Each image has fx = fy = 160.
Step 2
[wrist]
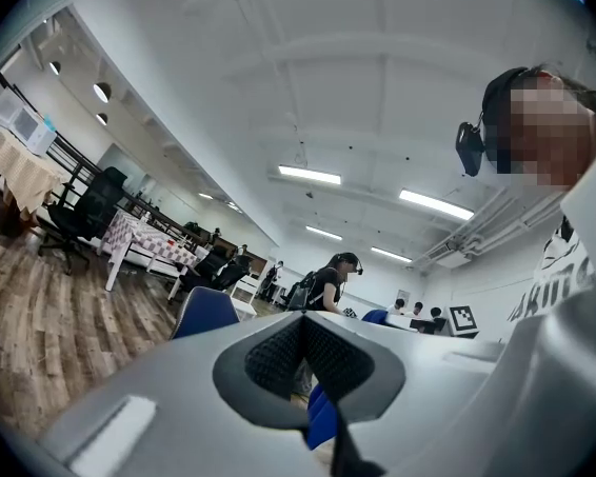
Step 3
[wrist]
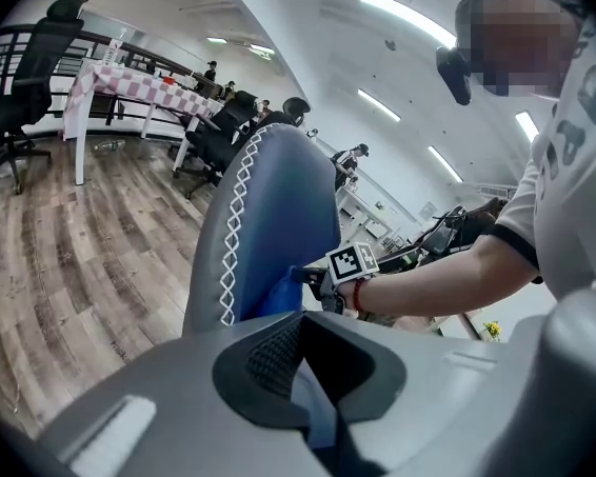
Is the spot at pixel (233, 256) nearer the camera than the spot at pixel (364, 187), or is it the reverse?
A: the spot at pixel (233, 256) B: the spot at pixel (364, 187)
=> A
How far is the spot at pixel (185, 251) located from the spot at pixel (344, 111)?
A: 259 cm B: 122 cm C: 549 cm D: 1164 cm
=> C
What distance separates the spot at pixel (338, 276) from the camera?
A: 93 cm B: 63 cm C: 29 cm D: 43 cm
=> C
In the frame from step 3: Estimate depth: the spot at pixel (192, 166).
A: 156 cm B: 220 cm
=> A
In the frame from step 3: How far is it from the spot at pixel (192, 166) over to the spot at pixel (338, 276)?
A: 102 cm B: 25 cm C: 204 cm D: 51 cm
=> C
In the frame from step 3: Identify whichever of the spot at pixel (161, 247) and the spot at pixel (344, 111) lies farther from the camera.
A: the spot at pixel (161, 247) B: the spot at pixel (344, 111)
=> B
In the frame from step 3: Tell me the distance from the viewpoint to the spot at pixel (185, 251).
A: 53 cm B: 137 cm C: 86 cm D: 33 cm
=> C
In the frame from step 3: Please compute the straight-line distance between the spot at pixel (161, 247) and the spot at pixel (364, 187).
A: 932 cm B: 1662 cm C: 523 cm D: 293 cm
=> C
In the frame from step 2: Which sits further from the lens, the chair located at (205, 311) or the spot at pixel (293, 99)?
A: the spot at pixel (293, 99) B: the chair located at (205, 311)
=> A
